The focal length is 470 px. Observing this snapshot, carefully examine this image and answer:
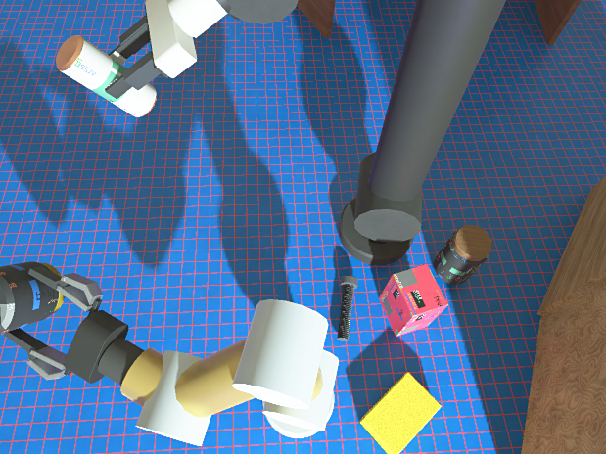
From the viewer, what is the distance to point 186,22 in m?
0.574

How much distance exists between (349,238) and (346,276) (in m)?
0.074

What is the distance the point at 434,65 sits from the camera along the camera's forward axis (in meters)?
0.503

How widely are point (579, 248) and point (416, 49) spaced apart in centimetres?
55.5

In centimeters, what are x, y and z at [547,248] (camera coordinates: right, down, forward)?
(47.4, 4.0, 92.9)

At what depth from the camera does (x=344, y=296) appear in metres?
0.836

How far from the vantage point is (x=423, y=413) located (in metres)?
0.736

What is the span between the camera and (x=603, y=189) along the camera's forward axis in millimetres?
916

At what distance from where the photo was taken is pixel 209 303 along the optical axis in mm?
835

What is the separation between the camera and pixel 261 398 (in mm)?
533

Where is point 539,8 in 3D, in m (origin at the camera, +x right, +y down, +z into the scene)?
(0.631, -0.583, 1.256)

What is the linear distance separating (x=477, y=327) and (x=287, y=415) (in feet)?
1.355

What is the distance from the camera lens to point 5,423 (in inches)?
28.56

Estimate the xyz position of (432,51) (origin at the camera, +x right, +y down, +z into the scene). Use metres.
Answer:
(0.135, -0.184, 0.490)

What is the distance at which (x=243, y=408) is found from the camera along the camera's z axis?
75.8cm
